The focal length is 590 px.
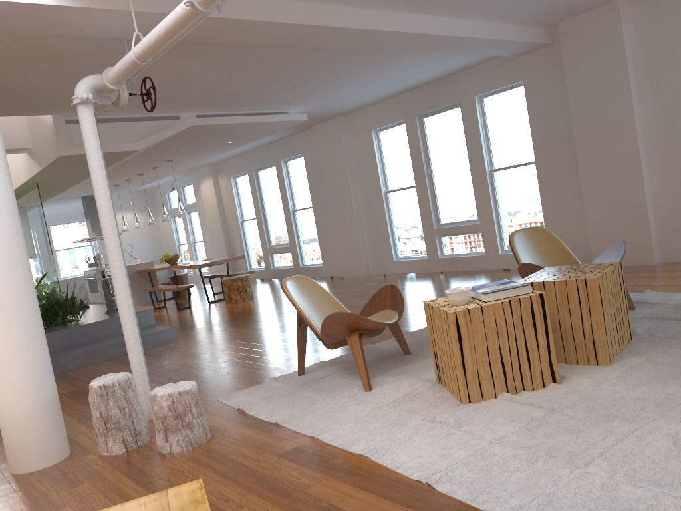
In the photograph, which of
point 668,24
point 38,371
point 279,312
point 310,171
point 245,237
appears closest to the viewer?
point 38,371

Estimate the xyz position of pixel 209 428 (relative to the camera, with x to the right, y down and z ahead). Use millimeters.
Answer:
(-788, 1039, 3538)

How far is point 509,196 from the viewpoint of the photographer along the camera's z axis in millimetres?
7766

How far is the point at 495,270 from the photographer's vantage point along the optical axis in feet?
26.2

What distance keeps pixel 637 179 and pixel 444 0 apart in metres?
2.89

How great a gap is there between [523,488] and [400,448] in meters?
0.68

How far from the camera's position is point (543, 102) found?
7084 millimetres

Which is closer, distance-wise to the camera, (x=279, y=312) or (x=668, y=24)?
(x=668, y=24)

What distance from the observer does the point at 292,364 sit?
477 centimetres

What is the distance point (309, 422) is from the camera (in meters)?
3.33

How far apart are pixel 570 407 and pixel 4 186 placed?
3.25 metres

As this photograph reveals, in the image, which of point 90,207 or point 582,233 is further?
point 90,207

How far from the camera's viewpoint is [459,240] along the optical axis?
8543mm

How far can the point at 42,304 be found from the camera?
738 cm

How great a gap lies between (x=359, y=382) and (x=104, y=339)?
4.19 m

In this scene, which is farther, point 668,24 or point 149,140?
point 149,140

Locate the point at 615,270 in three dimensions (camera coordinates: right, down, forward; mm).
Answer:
(1695, 92, 3635)

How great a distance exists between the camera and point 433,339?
3503mm

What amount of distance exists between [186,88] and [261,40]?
173 centimetres

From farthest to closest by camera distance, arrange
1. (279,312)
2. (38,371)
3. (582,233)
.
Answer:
1. (279,312)
2. (582,233)
3. (38,371)

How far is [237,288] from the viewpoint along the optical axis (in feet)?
30.9

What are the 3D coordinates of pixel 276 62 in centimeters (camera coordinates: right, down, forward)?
(-63, -191, 583)

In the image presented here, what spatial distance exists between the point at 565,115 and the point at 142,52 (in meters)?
5.19
